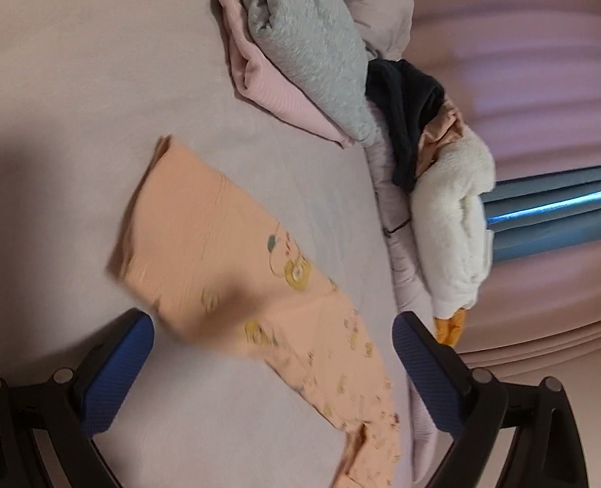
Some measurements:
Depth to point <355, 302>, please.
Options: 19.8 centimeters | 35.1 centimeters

35.1 centimeters

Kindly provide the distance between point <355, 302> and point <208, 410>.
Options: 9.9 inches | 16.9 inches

9.9 inches

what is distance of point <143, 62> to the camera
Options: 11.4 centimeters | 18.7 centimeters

11.4 centimeters

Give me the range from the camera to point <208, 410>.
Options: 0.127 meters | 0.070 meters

0.127 meters

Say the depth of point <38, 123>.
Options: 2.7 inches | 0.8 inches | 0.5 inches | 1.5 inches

2.7 inches

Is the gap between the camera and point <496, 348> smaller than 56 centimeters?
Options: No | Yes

No

